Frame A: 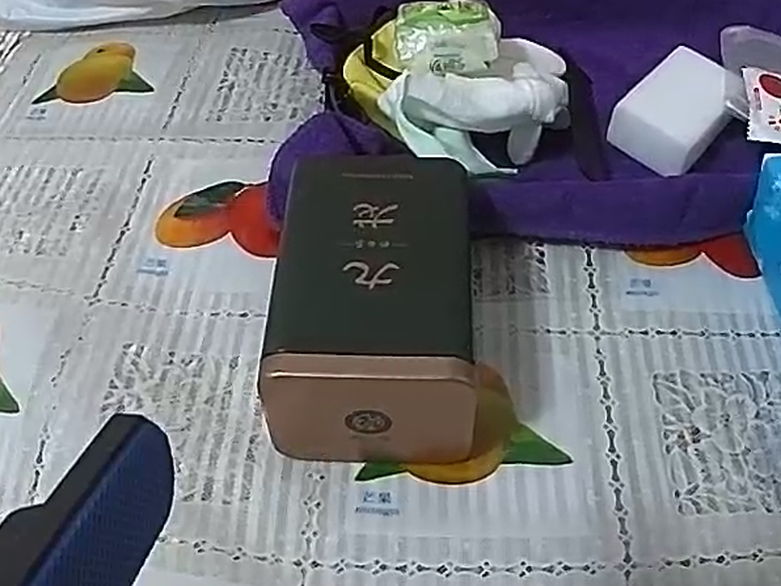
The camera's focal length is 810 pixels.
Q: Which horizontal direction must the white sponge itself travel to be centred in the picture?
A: left
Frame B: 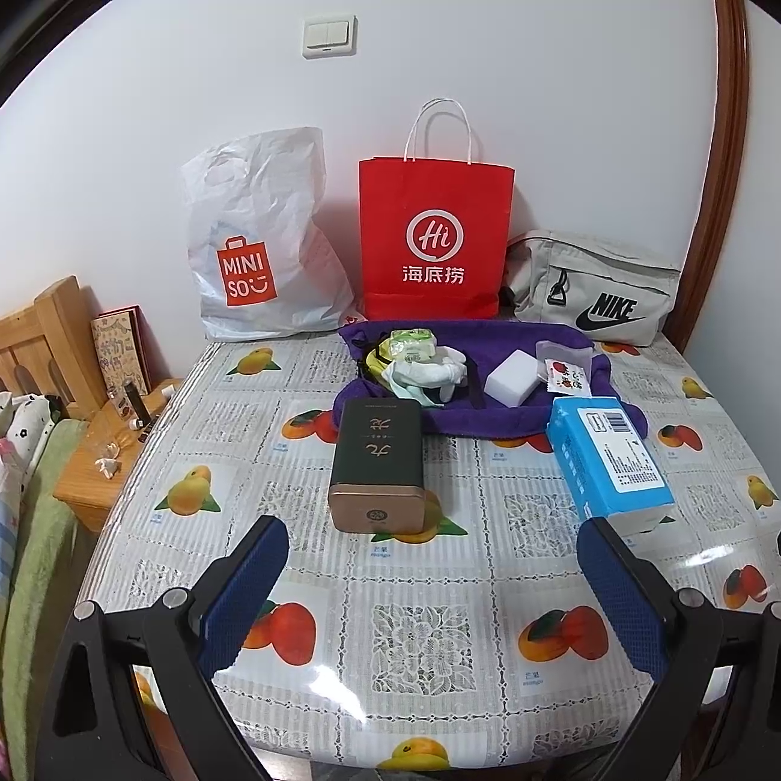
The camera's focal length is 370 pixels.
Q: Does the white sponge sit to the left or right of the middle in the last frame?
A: right
